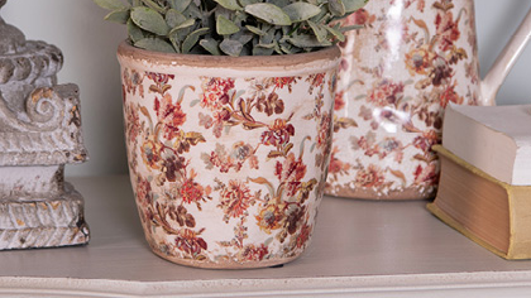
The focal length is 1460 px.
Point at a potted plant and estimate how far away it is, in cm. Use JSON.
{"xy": [229, 81], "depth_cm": 91.3}
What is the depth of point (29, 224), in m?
0.981
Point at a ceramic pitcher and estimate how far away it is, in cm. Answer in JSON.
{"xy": [412, 22], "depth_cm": 110.2}
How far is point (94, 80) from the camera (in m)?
1.186
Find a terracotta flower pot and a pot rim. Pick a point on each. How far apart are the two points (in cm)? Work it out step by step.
Terracotta flower pot: pixel (226, 152), depth ≈ 92.0 cm
Pot rim: pixel (228, 59), depth ≈ 91.0 cm
Offset across the image ≈ 5.8 cm
Depth offset = 92.0 - 91.0 = 1.0 cm
Total distance = √(offset across the image² + depth offset²) = √(5.8² + 1.0²) = 5.9 cm
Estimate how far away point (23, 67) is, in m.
0.990
